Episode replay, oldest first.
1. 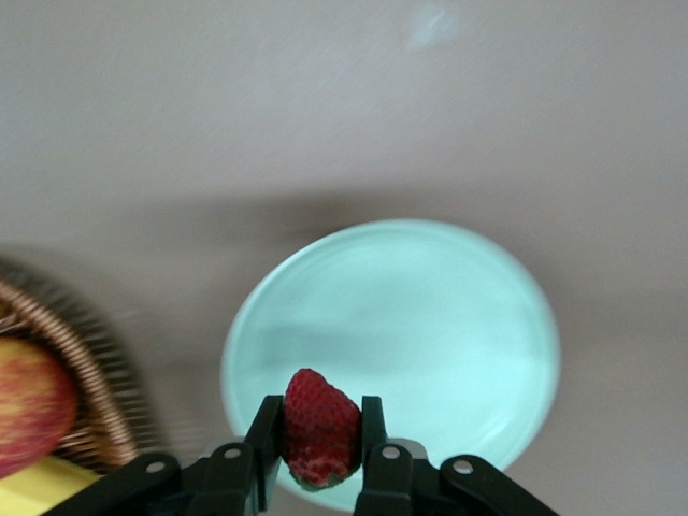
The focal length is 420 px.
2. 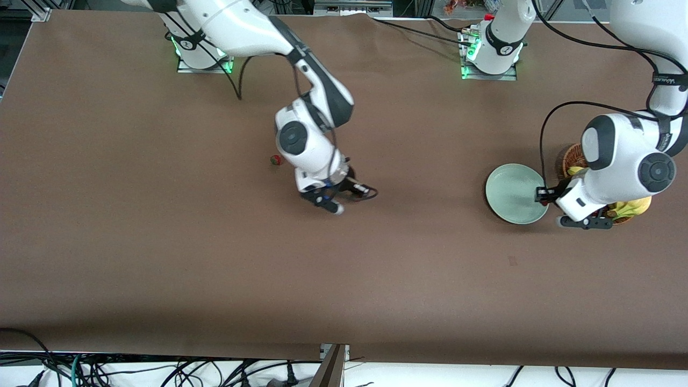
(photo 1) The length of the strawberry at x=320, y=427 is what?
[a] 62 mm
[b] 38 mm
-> b
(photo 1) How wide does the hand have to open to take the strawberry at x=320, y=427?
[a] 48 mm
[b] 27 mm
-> b
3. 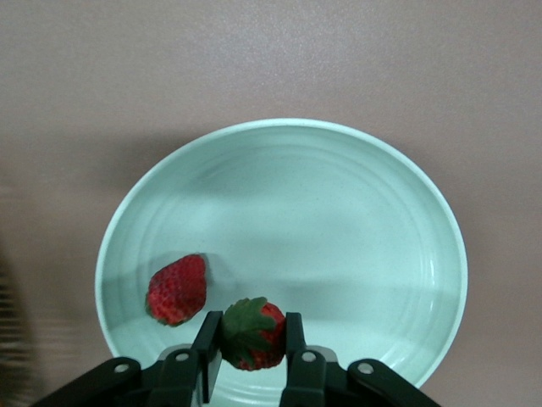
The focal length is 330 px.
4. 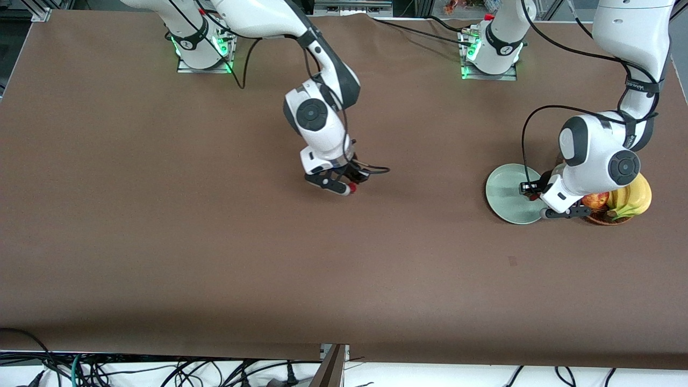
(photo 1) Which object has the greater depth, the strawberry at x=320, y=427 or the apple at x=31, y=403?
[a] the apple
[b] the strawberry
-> a
